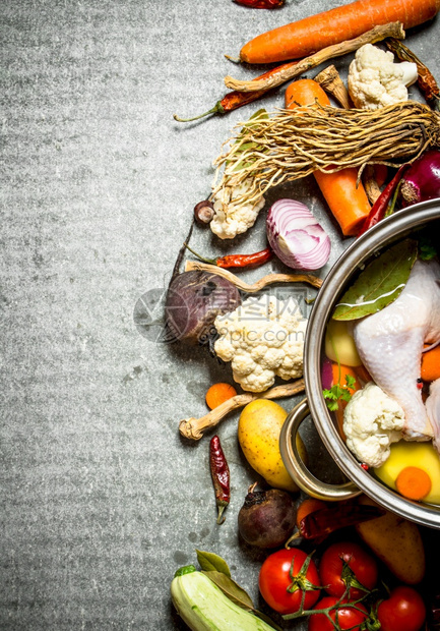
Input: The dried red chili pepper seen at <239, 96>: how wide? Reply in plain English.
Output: About 17 millimeters.
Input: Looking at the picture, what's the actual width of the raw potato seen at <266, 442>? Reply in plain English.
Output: Just about 54 millimeters.
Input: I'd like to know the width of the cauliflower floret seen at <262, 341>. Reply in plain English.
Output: I'd say 91 millimeters.
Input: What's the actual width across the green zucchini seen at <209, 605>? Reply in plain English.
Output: Something like 44 millimeters.
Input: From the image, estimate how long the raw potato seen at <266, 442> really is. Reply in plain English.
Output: Maybe 88 millimeters.
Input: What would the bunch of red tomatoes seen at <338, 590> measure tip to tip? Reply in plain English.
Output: I'd put the bunch of red tomatoes seen at <338, 590> at 155 millimeters.
